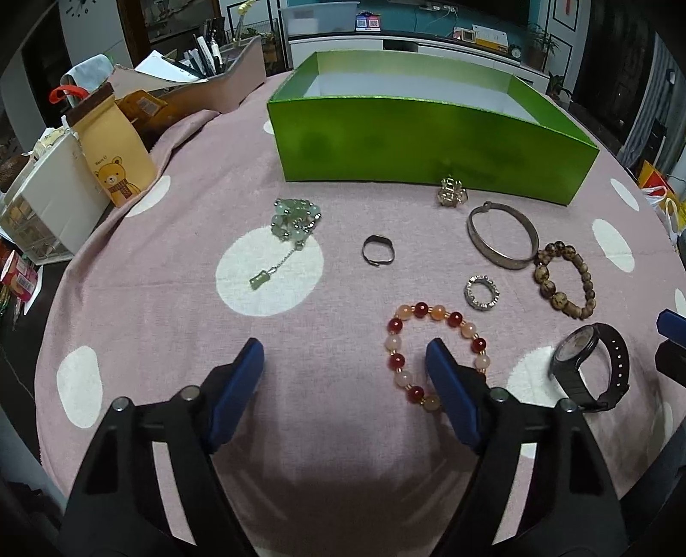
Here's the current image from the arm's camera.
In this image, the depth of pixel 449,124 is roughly 14.8 centimetres.
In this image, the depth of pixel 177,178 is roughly 22.9 centimetres.
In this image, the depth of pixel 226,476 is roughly 9.4 centimetres.
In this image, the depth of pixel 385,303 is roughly 14.5 centimetres.
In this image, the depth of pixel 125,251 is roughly 17.9 centimetres.
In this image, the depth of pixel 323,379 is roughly 12.4 centimetres.
